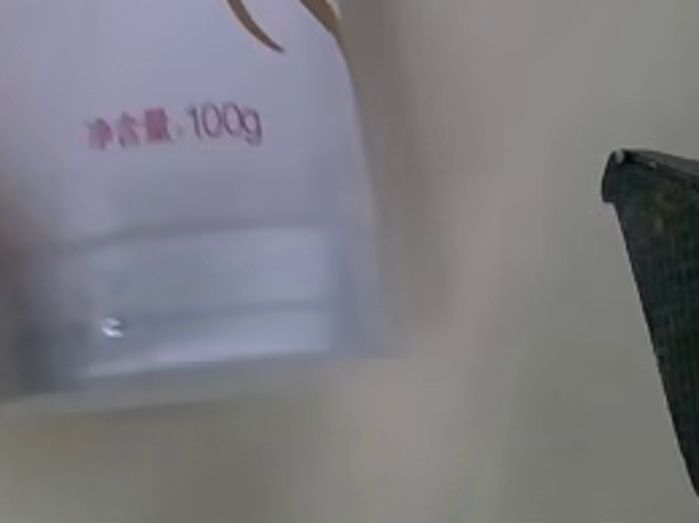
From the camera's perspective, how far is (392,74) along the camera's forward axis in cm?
13.3

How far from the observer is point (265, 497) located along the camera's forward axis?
0.402ft

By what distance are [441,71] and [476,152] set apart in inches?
0.43

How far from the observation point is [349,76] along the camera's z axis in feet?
0.433

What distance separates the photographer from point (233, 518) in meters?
0.121

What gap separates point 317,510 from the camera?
0.123 meters

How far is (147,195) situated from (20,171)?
1.3 cm

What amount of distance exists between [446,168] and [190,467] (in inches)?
1.81

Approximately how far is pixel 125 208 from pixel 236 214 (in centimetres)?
1.1

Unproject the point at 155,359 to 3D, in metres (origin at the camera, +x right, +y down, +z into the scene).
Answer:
(-0.018, 0.009, 0.100)

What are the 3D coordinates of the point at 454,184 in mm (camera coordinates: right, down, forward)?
(12, -9, 132)

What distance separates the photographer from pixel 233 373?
10.6 cm

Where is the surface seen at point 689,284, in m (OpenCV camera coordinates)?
(0.027, 0.002, 0.095)

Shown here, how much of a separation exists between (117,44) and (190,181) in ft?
0.052

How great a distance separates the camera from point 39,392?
0.100m

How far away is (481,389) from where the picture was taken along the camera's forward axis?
128 millimetres

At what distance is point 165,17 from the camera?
4.13 inches
